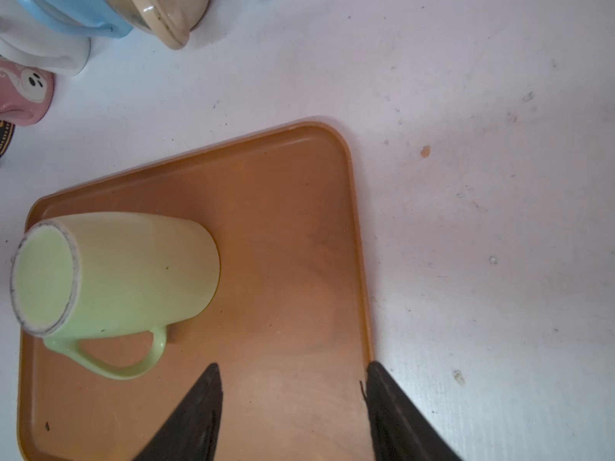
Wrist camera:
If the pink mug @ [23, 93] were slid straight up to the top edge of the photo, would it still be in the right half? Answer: no
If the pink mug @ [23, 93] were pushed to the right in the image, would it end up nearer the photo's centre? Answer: yes
